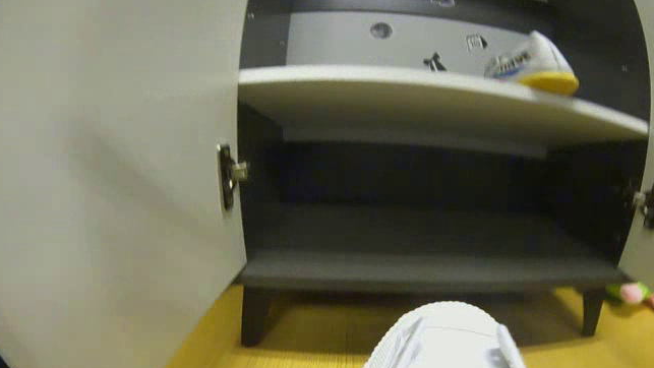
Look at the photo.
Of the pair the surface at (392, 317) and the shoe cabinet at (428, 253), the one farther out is the surface at (392, 317).
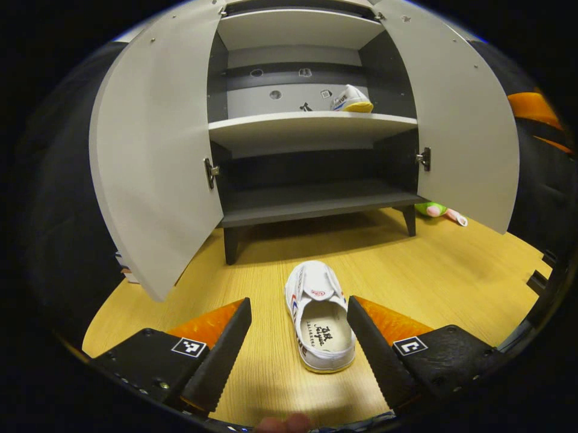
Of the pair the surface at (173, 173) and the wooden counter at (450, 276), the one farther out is the wooden counter at (450, 276).
